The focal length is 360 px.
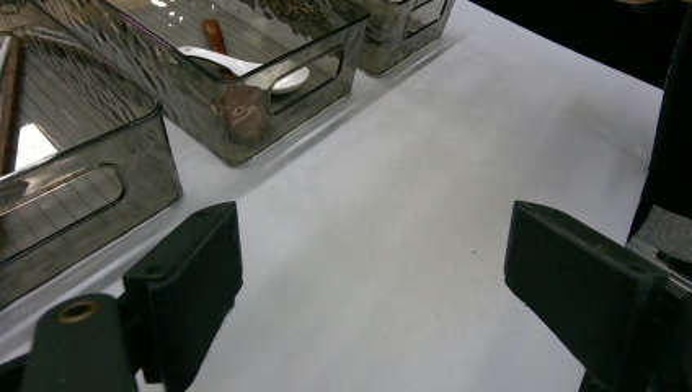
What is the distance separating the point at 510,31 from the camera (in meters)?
0.487

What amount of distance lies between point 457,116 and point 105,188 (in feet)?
0.996

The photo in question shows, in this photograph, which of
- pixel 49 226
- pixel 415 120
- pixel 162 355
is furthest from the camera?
pixel 415 120

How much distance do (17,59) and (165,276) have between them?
1.151ft

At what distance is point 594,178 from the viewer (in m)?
0.327

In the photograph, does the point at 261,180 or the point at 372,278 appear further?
the point at 261,180

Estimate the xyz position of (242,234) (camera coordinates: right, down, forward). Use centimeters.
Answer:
(-6.8, 2.5, 23.3)

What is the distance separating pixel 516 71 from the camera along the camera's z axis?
42.4 cm

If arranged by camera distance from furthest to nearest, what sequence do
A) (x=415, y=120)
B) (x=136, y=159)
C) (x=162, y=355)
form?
(x=415, y=120), (x=136, y=159), (x=162, y=355)

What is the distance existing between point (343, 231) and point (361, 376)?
93 millimetres

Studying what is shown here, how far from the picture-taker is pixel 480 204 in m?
0.284

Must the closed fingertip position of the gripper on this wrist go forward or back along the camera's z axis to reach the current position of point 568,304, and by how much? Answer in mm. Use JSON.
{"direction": "back", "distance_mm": 37}

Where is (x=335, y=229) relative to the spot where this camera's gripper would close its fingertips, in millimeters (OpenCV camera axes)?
(-17, 16, 134)

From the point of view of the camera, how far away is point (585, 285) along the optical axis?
7.2 centimetres

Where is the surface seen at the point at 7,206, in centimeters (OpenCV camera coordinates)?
(-14.5, 0.4, 15.1)

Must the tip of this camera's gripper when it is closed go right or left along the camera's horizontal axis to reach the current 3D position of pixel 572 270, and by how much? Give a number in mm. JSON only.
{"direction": "right", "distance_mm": 39}

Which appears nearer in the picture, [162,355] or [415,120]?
[162,355]

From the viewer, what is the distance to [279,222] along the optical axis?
24.3 cm

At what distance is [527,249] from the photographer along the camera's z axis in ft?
0.288

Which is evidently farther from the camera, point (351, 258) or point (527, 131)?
point (527, 131)

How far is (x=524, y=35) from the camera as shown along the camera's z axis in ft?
1.601

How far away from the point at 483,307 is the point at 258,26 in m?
0.347

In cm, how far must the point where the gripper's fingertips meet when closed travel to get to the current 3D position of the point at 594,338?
6.3

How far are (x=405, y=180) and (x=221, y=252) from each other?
0.217 metres

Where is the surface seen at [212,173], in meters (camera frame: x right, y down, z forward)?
(-0.097, -0.016, 0.259)

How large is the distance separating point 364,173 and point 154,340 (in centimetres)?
22.7

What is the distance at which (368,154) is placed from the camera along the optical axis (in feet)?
0.973
